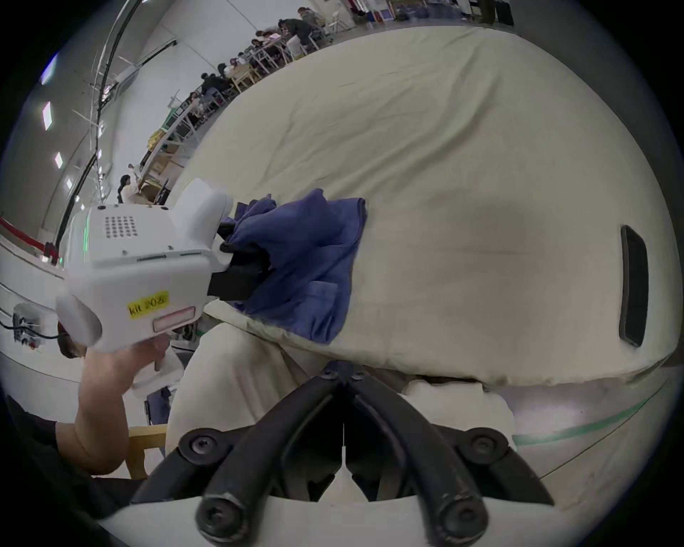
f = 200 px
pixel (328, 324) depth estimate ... 226mm.
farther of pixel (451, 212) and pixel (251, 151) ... Pixel (251, 151).
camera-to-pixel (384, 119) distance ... 277mm.
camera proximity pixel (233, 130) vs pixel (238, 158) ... Pixel (238, 158).
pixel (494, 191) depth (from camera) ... 182mm.
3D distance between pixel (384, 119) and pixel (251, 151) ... 371mm.
